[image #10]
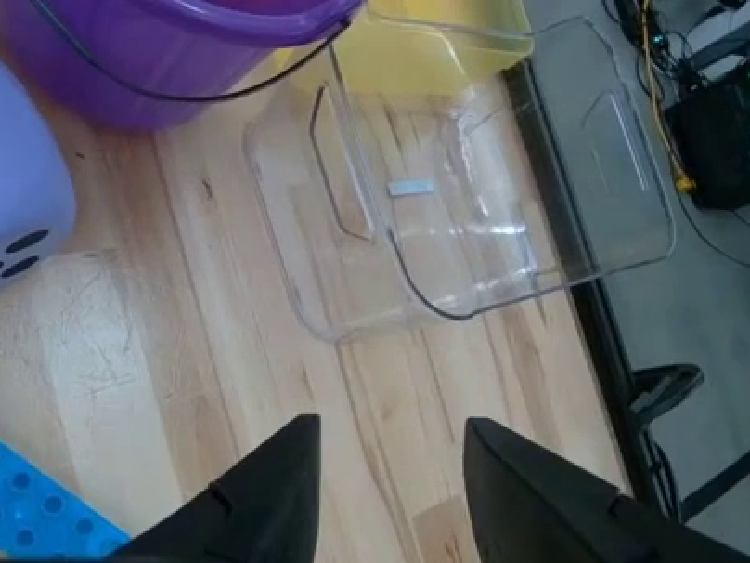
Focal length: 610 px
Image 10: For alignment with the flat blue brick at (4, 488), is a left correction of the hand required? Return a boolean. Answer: True
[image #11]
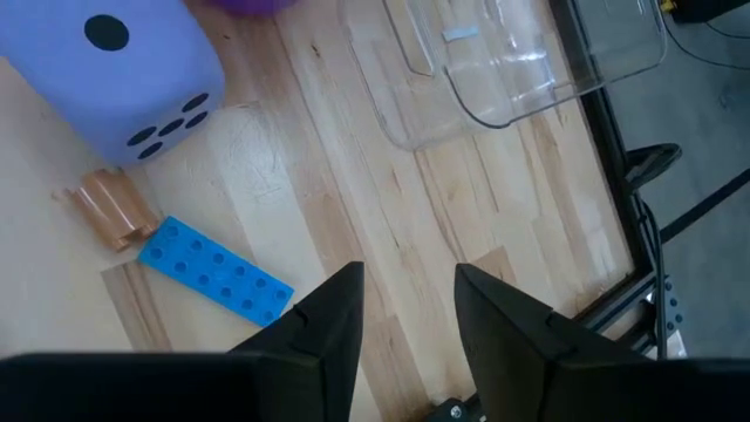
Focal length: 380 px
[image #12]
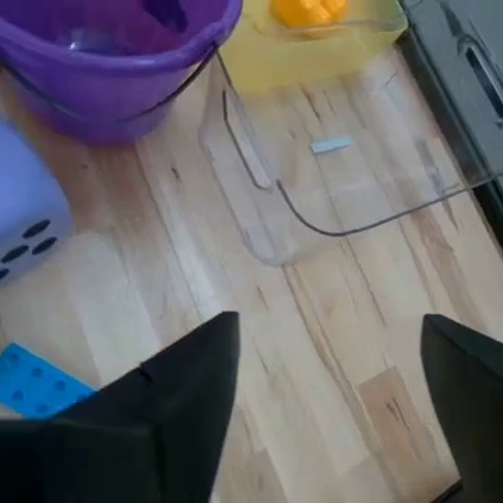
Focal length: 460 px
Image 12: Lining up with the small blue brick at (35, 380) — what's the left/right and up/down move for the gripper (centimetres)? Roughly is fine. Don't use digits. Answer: Left seventeen centimetres and down twelve centimetres.
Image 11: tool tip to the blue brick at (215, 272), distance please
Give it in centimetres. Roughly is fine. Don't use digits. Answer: Eighteen centimetres.
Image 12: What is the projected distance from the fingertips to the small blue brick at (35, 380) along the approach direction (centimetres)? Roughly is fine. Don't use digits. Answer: Fourteen centimetres.
